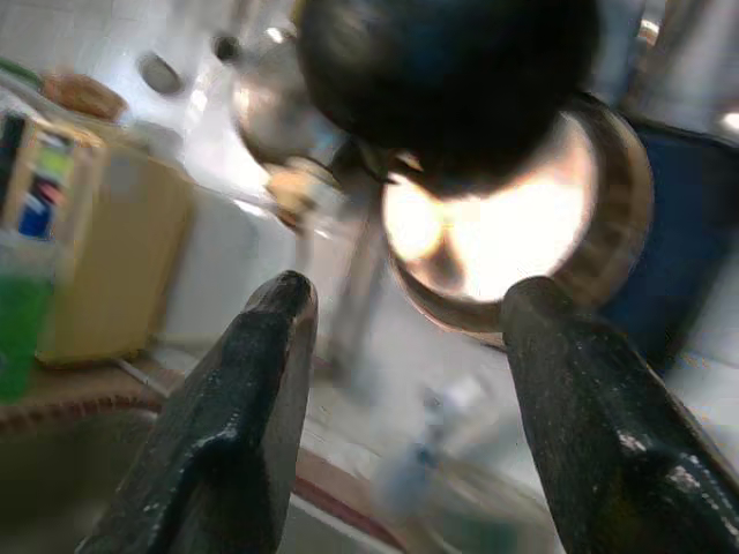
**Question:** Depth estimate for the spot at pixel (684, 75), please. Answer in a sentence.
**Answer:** The distance from the camera to the spot at pixel (684, 75) is 475 millimetres.

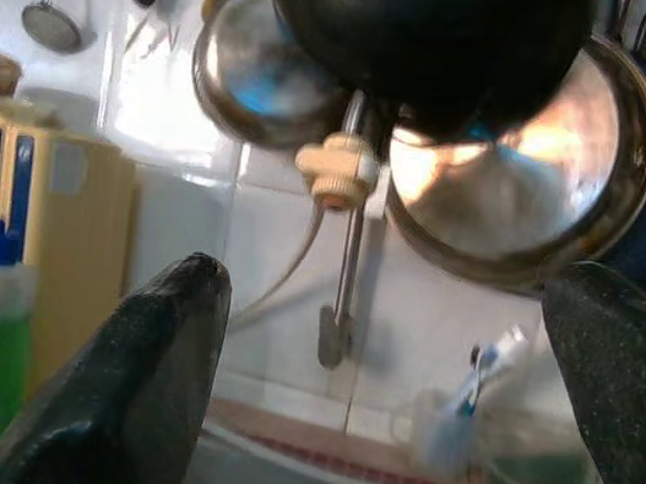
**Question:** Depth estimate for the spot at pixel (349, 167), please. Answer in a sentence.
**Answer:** The distance from the camera to the spot at pixel (349, 167) is 377 millimetres.

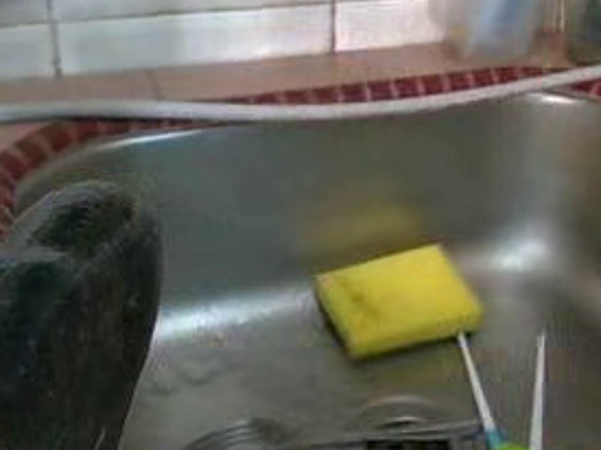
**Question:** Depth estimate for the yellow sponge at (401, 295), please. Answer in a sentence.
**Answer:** The distance from the camera to the yellow sponge at (401, 295) is 590 millimetres.

